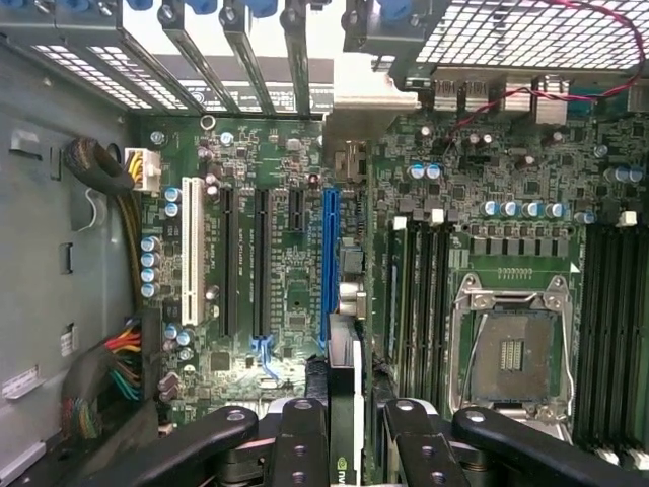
| distance from camera to the motherboard seen at x=293, y=304 | 246 mm. |
| farther item, pixel x=477, y=420 vs the slim dark gpu seen at x=345, y=387 | The slim dark gpu seen at x=345, y=387. |
| lens-to-pixel x=616, y=219 distance | 230 mm. |
